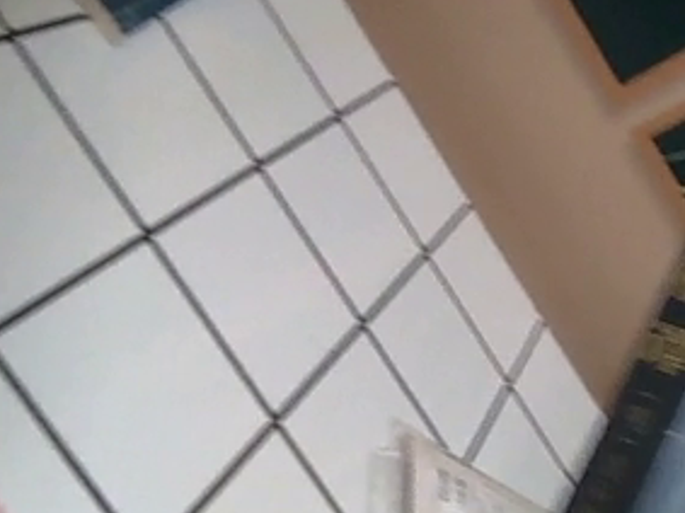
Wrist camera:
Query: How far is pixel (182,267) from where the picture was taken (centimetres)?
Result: Around 42.9 centimetres.
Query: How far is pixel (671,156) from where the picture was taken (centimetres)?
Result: Its depth is about 68.8 centimetres.
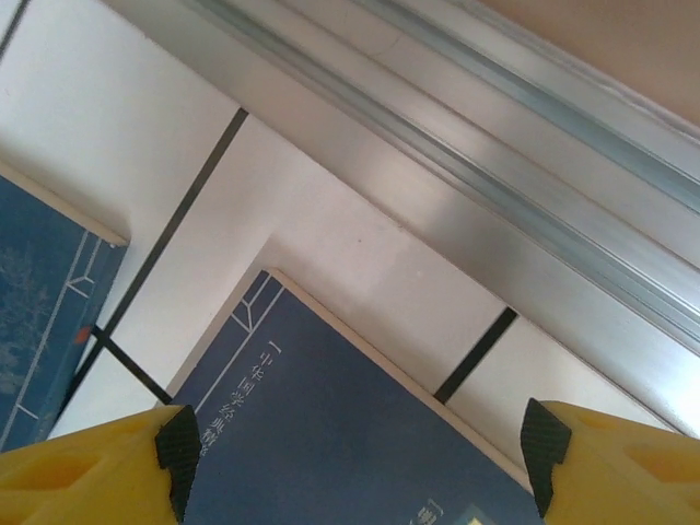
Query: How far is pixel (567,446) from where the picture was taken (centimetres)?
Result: Around 7.5 centimetres.
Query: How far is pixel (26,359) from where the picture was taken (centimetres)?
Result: Its depth is about 15.2 centimetres.
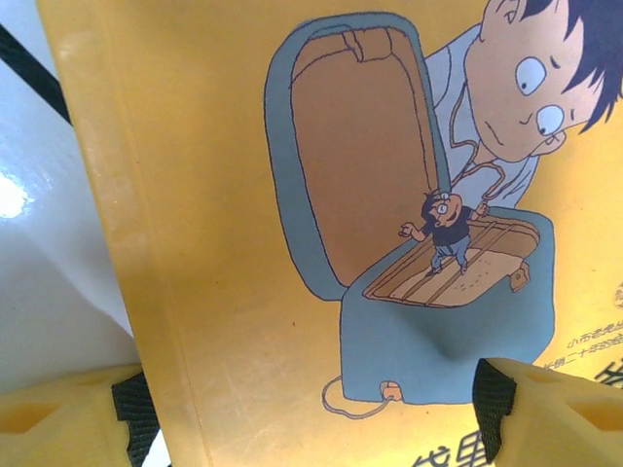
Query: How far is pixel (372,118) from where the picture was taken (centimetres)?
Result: Around 8.1 centimetres.
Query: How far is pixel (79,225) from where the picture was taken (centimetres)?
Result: Its depth is about 7.2 centimetres.
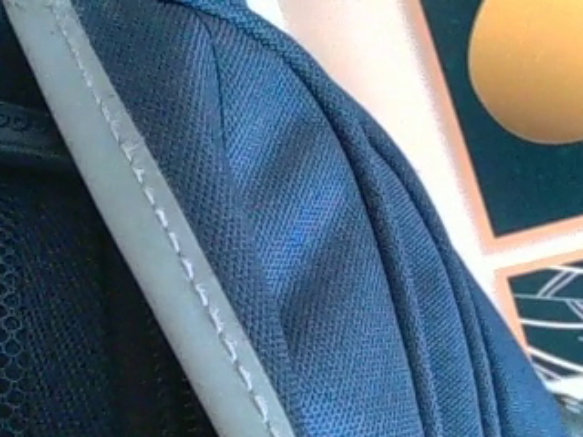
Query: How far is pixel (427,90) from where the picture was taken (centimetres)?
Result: Around 73.9 centimetres.
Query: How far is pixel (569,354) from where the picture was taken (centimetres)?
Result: Its depth is about 71.4 centimetres.
